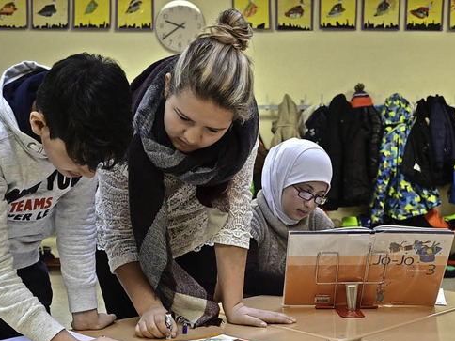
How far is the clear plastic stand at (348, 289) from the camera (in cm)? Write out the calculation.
Opposite edges: (315, 283), (381, 283)
Physical size ≈ 17.6 cm
Size in the image = 381 - 315 = 66 px
Focal length ≈ 650 px
Distance = focal length * physical size / size in the image = 650 * 17.6 / 66 = 173.3 cm
